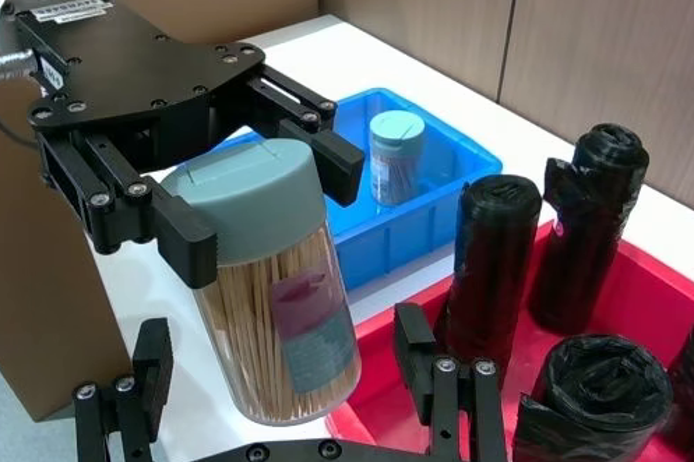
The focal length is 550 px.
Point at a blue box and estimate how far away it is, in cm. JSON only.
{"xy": [379, 237], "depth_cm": 43.5}
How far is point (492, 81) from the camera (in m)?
0.665
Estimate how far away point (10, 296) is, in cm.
90.3
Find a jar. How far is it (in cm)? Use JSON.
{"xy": [274, 309], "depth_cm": 15.8}
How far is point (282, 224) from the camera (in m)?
0.154
